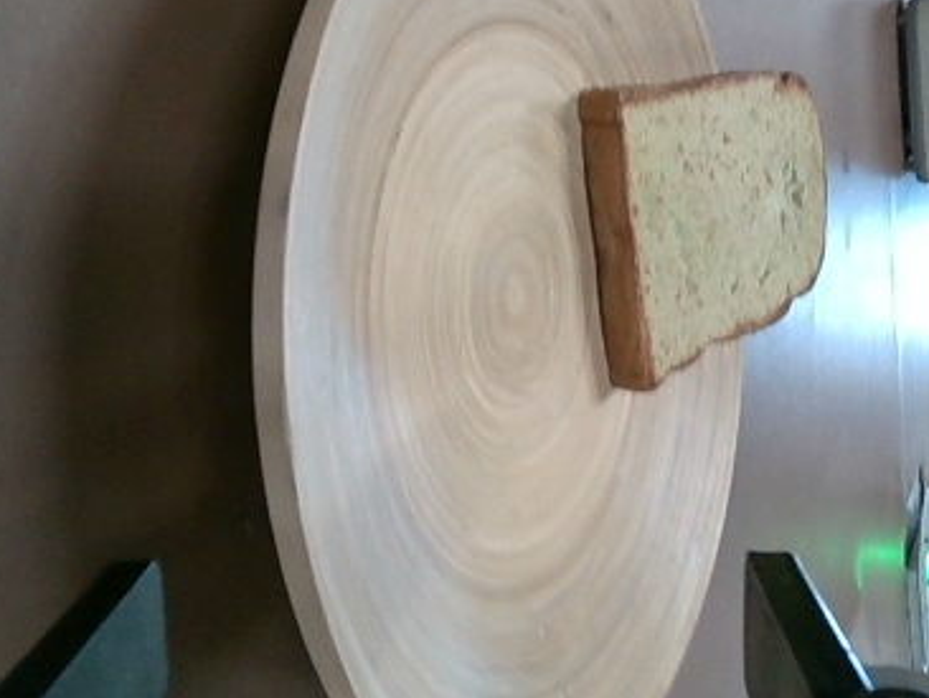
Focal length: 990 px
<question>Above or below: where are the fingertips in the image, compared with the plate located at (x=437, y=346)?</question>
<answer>Below.</answer>
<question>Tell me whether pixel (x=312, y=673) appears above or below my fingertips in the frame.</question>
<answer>Below.</answer>
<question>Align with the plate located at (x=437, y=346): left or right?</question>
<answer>Left.</answer>
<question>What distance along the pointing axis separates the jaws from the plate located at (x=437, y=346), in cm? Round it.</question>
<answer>12 centimeters.</answer>
